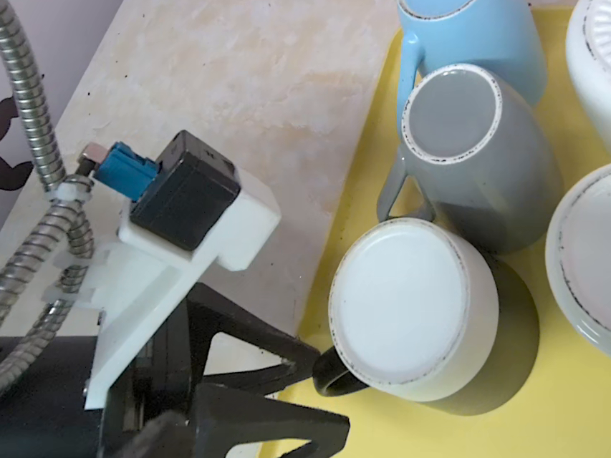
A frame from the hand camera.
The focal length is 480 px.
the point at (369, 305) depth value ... 8.7 inches
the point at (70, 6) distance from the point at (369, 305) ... 25.4 inches
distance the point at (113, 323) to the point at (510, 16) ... 9.3 inches
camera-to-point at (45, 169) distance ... 7.0 inches
